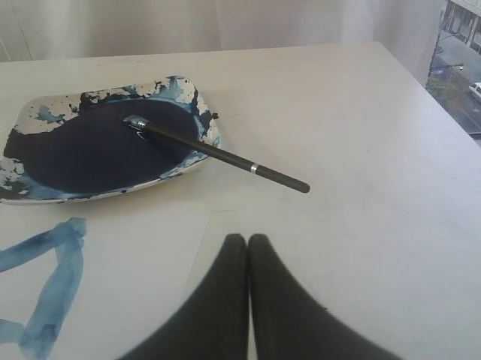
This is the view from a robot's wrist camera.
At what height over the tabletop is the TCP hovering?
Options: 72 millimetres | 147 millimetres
147 millimetres
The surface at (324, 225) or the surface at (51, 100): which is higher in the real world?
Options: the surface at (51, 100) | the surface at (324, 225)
the surface at (51, 100)
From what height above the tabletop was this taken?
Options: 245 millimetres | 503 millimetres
245 millimetres
